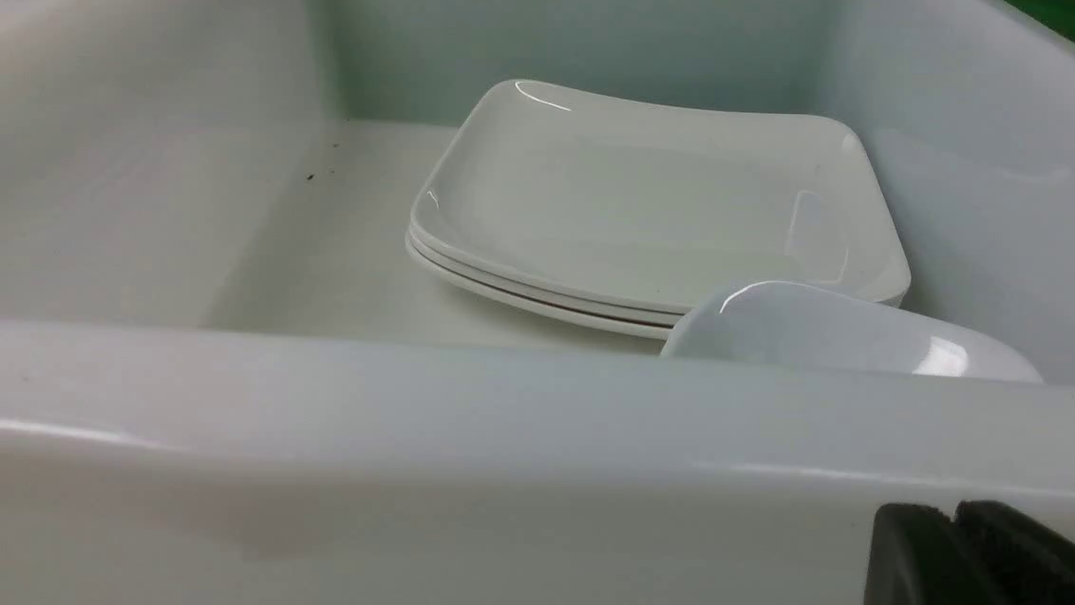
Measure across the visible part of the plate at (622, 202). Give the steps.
Real size: about 22.9 cm
Edges: (431, 175), (895, 233)
Size in pixels = sqrt((895 - 431)^2 + (233 - 175)^2) = 468 px
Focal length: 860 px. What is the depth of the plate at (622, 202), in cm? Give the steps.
Depth = focal length * real size / size in pixels = 860 * 22.9 / 468 = 42.1 cm
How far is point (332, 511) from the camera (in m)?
0.130
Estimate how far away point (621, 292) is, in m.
0.388
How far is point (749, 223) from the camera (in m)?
0.446
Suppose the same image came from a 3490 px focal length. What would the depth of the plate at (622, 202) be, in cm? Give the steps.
Depth = focal length * real size / size in pixels = 3490 * 22.9 / 468 = 170.8 cm
